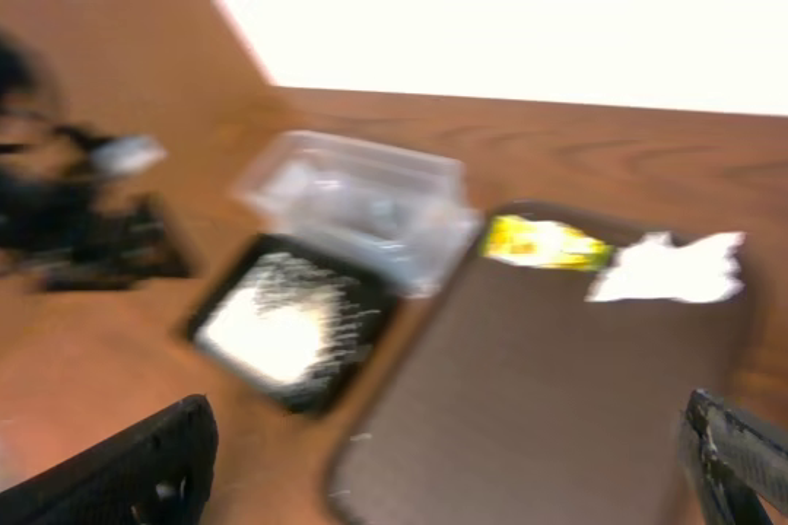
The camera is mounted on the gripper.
please estimate depth for the brown tray near 517,430
Answer:
43.7 cm
What is the maximum extent of the yellow-green snack wrapper near 528,242?
Answer:
14.4 cm
Please report the distance between the lens and the yellow-green snack wrapper near 528,242.
Answer:
54.9 cm
